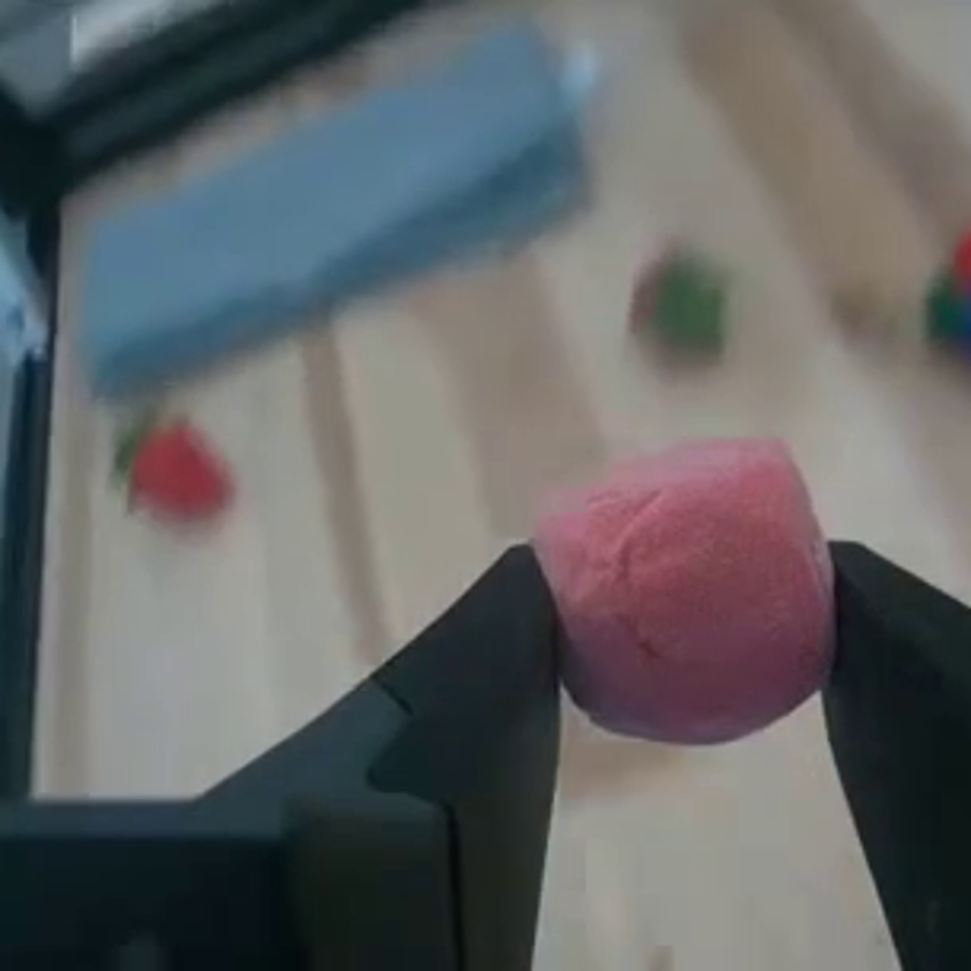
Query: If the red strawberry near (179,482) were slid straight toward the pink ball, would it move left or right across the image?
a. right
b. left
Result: a
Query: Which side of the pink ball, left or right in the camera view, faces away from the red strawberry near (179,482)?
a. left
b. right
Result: b
